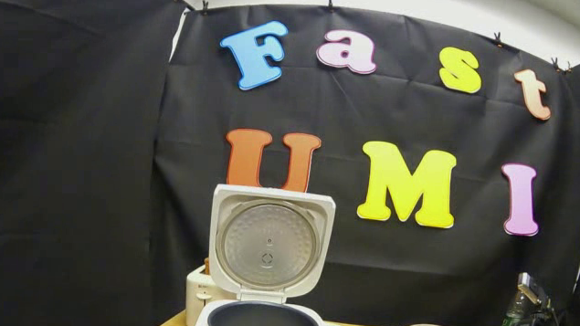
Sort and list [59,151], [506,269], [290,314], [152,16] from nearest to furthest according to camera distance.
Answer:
[290,314], [59,151], [506,269], [152,16]

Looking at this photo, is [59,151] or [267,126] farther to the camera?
[267,126]

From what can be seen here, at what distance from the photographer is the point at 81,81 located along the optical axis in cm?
73.5

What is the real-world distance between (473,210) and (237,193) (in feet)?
2.749

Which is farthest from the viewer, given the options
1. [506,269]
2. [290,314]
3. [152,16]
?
[152,16]

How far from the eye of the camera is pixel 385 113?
101.5cm

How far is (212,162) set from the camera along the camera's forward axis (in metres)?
1.029

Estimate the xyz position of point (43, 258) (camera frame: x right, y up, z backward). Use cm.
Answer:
(-69.3, -25.8, -55.6)

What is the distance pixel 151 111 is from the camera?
100.6 cm

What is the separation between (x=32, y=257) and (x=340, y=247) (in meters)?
0.955

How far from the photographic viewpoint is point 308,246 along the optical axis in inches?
20.83

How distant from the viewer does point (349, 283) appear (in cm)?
85.7

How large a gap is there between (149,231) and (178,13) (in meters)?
1.131

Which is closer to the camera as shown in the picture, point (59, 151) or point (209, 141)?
point (59, 151)

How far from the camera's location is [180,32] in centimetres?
117.5

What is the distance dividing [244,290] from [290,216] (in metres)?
0.195

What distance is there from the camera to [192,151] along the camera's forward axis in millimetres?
1042

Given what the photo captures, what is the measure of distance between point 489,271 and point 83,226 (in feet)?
4.505

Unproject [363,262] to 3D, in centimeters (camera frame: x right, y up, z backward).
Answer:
(24.4, -35.7, -87.4)

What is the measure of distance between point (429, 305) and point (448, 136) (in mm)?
686

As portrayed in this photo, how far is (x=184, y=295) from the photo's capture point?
90.4cm

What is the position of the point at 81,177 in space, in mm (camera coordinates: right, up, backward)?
(-626, -14, -723)

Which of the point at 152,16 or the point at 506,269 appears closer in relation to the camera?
the point at 506,269
